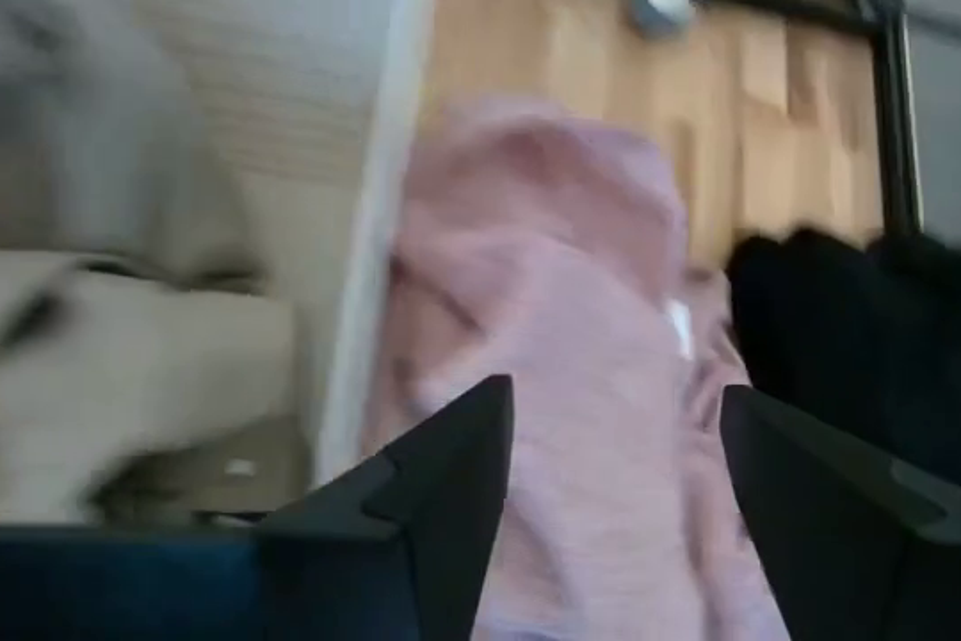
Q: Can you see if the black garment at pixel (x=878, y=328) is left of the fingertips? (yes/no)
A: no
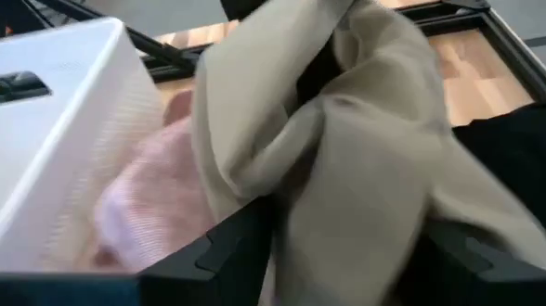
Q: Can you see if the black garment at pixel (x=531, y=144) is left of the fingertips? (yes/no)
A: no
